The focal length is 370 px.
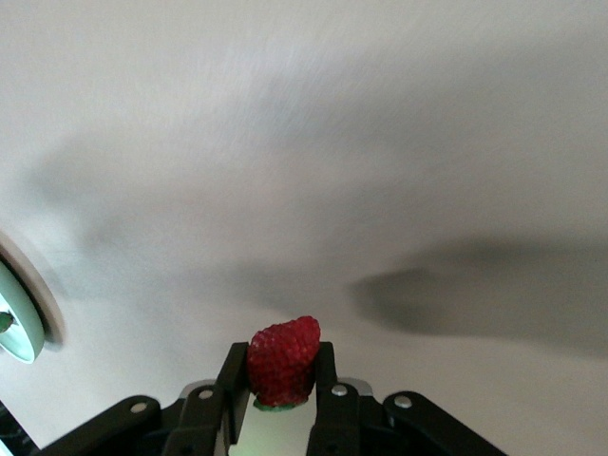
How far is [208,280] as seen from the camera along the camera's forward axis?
0.796 ft

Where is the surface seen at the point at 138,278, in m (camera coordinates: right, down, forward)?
(-0.133, 0.039, 0.289)

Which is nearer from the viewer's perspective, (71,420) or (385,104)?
(385,104)

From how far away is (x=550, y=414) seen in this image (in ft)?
0.52

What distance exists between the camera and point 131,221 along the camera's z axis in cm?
25.9

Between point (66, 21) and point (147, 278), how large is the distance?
173mm

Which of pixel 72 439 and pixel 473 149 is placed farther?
pixel 473 149

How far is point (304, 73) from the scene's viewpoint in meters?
0.15

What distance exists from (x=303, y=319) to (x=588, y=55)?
0.13 metres

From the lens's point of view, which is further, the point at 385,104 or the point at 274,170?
the point at 274,170

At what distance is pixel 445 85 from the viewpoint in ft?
0.41

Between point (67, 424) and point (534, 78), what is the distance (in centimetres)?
77.9

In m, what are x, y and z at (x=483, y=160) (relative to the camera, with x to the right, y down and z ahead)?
(0.062, -0.024, 0.129)

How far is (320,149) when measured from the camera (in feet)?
0.52

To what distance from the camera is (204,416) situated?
106mm

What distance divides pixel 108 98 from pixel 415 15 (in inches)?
6.99

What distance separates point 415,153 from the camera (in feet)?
0.46
